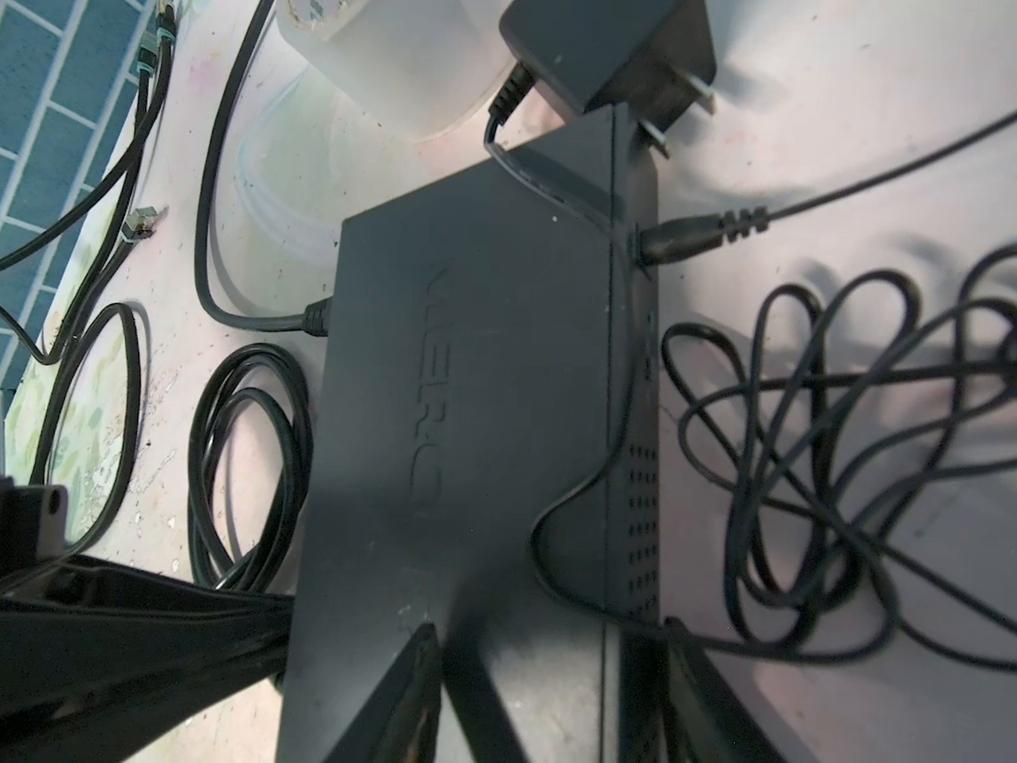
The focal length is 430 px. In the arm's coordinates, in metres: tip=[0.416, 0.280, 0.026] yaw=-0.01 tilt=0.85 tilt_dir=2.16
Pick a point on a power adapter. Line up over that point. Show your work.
Power adapter: at (600, 51)
Going straight down, the gripper lands at: (536, 644)
Error right in the picture ≈ 0.024 m
Error up in the picture ≈ 0.124 m
Picture right, in the arm's axes = (cos(yaw), sin(yaw)) = (cos(-0.01), sin(-0.01)) = (1.000, -0.010)
Picture up, in the arm's axes = (-sin(yaw), cos(yaw)) = (0.010, 1.000)
Move = error right × picture right + error up × picture up = 0.024 × (1.000, -0.010) + 0.124 × (0.010, 1.000) = (0.025, 0.124) m
Target = tip + move = (0.416, 0.280) + (0.025, 0.124) = (0.441, 0.404) m
Distance to move = √(0.025² + 0.124²) = 0.126 m
Lined up already (within 0.02 m)? 0.126 ≥ 0.02, so no
